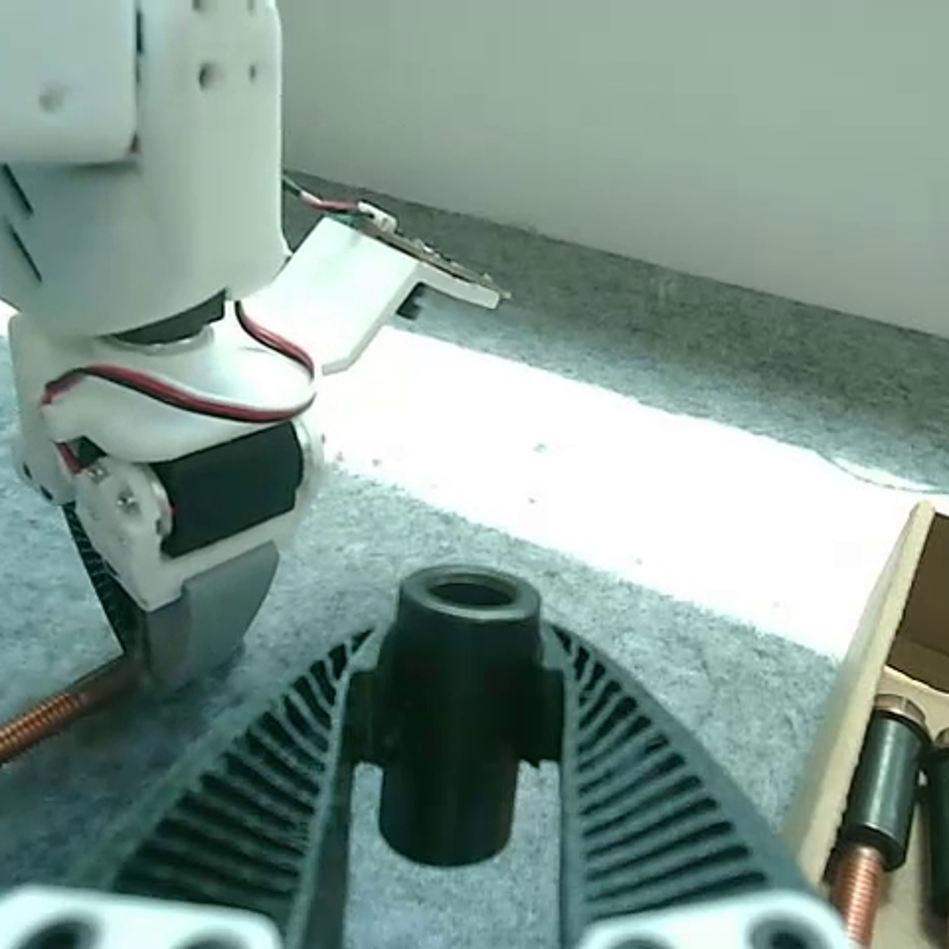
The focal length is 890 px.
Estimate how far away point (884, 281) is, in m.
0.433
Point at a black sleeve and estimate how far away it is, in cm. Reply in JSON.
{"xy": [455, 714], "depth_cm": 11.6}
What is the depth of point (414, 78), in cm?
46.9
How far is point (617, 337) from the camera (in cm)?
41.1
